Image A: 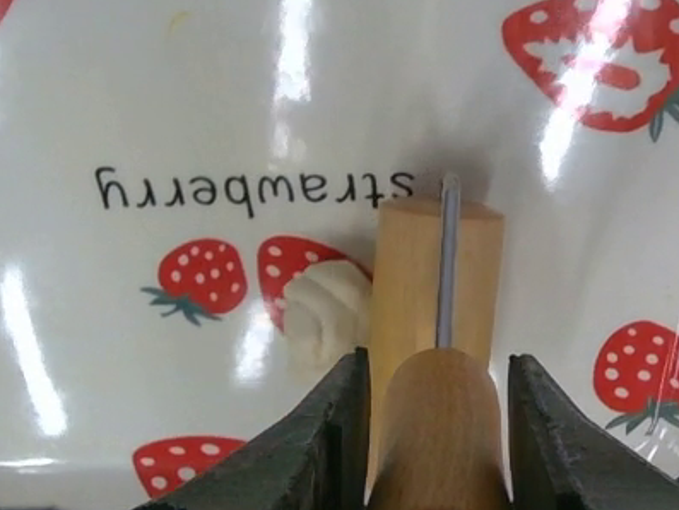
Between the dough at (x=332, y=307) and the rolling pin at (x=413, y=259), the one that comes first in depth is the rolling pin.
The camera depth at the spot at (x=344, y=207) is 26.3 cm.
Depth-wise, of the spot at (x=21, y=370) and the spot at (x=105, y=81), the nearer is the spot at (x=105, y=81).
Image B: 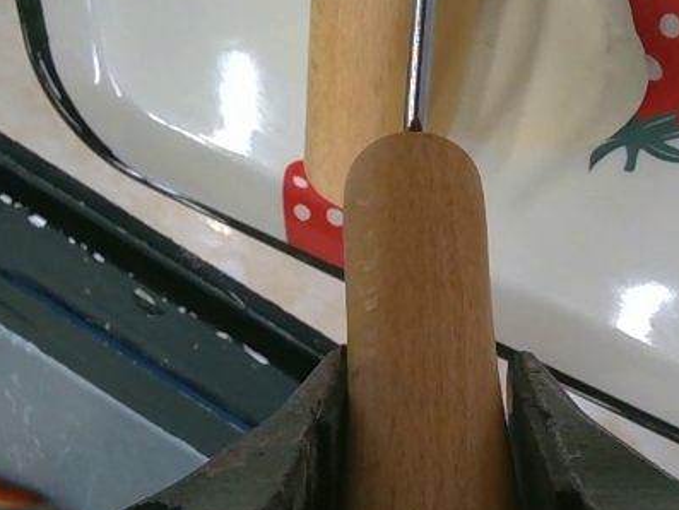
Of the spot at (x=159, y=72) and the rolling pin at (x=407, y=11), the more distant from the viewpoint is the spot at (x=159, y=72).
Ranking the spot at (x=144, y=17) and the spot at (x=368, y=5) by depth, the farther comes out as the spot at (x=144, y=17).
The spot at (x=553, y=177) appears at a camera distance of 21.8 cm.
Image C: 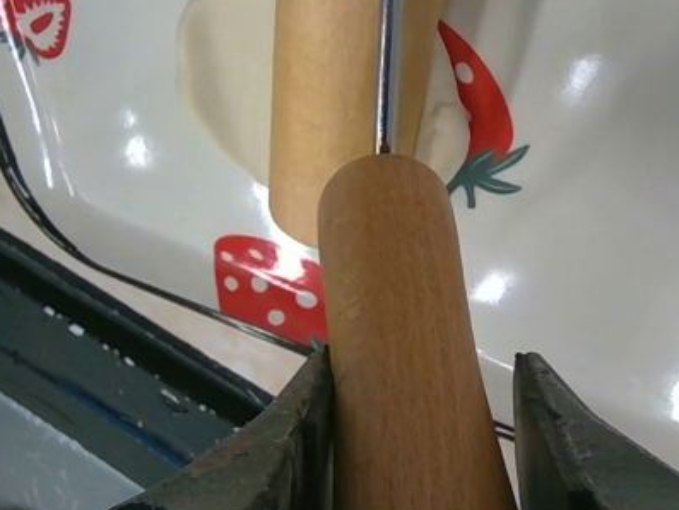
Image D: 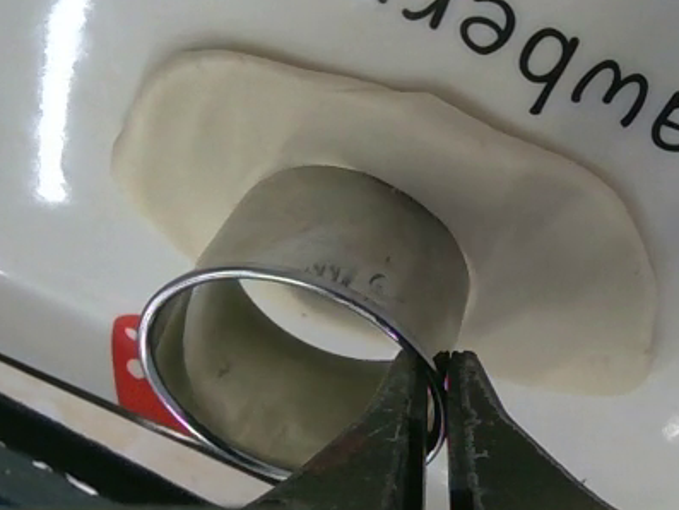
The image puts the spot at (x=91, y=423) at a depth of 29.1 cm.
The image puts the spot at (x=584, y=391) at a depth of 16.7 cm.
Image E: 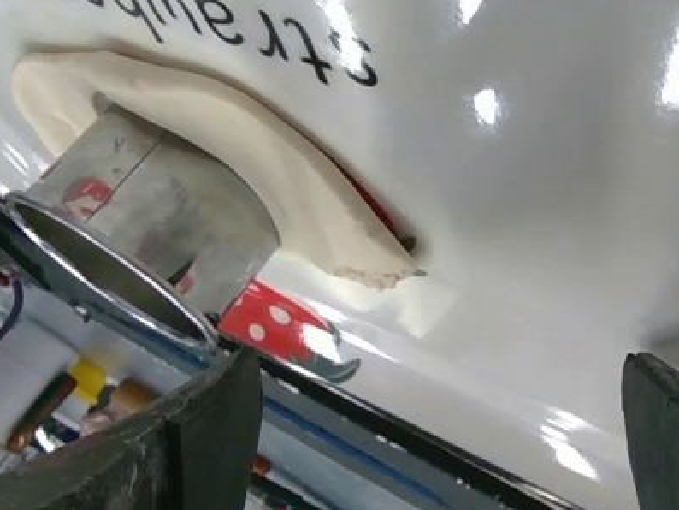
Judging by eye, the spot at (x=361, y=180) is 15.6 cm from the camera.
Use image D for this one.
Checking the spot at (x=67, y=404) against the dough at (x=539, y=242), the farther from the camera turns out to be the spot at (x=67, y=404).
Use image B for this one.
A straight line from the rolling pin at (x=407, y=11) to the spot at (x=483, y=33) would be 4.2 cm long.
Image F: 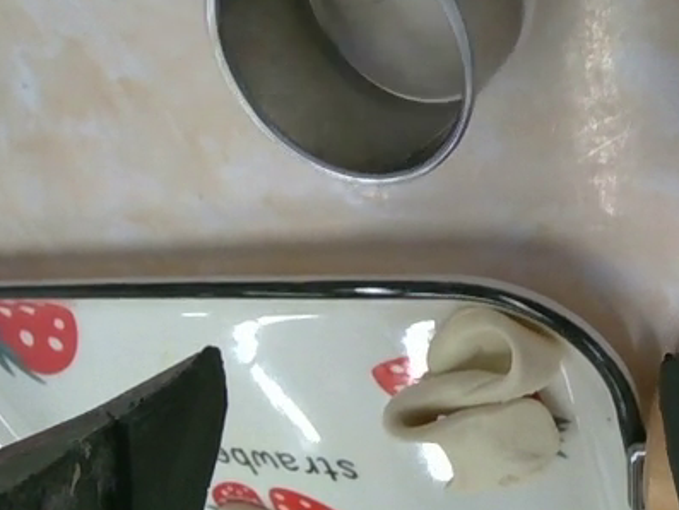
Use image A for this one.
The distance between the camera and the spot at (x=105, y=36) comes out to 23.8 cm.
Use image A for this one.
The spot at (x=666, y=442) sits 31.6 cm from the camera.
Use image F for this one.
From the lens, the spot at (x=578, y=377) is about 21.6 cm away.
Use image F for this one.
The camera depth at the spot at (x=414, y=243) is 22.0 cm.
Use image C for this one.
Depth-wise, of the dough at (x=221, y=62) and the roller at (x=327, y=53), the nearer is the roller.
